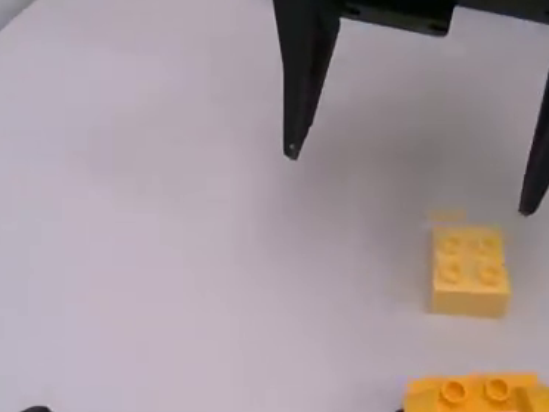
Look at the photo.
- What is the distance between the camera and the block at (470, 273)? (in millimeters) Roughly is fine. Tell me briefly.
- Somewhere near 251 millimetres.
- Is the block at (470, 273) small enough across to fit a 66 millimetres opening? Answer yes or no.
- Yes
